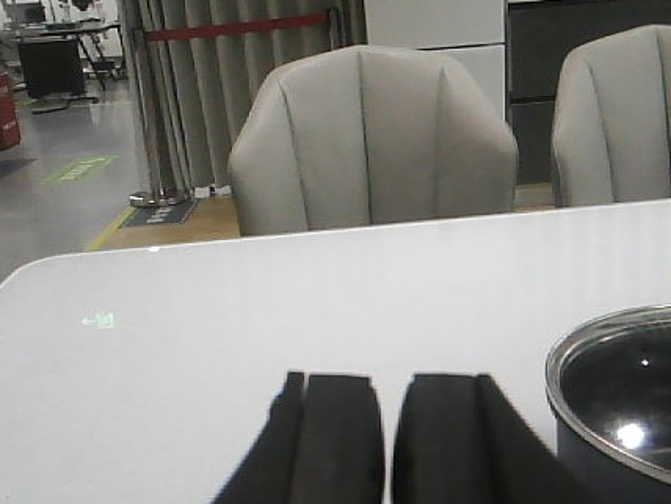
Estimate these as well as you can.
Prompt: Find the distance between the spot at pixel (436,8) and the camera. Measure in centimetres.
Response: 305.6 cm

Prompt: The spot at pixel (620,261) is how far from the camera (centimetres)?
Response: 72.6 cm

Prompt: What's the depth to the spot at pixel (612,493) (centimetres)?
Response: 31.2 cm

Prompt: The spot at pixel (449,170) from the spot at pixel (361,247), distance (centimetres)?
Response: 51.1 cm

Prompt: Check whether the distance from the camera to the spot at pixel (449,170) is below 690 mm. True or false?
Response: false

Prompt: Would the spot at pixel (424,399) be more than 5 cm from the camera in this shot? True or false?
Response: true

